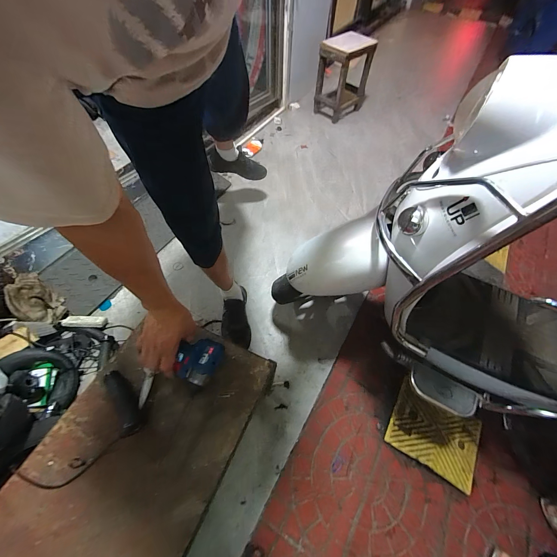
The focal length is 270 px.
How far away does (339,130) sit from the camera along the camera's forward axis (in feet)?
6.17

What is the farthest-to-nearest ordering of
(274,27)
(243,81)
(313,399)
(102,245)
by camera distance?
(274,27)
(313,399)
(243,81)
(102,245)

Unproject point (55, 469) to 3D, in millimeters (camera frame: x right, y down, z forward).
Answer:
(-417, 357, 496)

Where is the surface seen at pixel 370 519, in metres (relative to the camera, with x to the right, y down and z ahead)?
(0.269, 0.708, 0.780)

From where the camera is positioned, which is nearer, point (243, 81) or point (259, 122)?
point (243, 81)

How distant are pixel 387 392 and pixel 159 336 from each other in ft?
2.67

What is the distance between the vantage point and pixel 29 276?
3.284 ft

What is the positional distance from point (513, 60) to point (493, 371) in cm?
67.3

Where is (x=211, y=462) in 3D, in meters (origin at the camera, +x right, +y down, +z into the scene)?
(-0.129, 0.354, 0.512)

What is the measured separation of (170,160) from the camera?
0.58 metres

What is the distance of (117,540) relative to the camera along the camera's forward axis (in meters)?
0.45

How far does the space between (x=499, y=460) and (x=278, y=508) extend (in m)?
0.74

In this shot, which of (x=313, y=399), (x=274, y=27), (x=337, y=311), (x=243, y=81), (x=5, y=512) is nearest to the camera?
(x=5, y=512)

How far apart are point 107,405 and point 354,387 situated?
753 millimetres

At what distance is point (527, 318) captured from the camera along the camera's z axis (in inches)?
29.90

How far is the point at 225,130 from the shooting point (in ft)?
2.75

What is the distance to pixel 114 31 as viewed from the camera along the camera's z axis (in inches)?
7.30

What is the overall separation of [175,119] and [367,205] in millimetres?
1131

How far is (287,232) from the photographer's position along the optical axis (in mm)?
1326

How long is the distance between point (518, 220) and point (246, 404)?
574mm

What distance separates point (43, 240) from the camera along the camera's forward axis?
1.12 meters

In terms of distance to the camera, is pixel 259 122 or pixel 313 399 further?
pixel 259 122

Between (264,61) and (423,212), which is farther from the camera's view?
(264,61)
